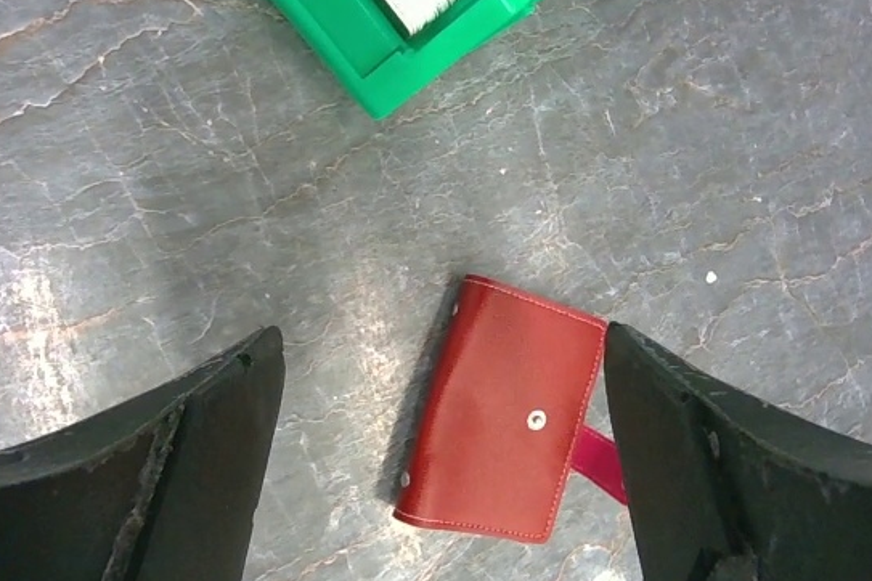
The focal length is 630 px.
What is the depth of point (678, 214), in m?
0.329
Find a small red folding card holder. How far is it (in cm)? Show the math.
Position in the image: (503, 434)
Endpoints: (502, 536), (566, 307)
Apparent span = √((566 − 502)² + (536 − 307)²) = 238 px
Physical span ≈ 10.3 cm
Depth = focal length × physical span / apparent span = 630 × 10.3 / 238 = 27.3 cm
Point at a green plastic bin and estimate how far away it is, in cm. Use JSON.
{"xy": [336, 13], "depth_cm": 21.5}
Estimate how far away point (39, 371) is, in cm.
21.5
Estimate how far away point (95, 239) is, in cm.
22.2
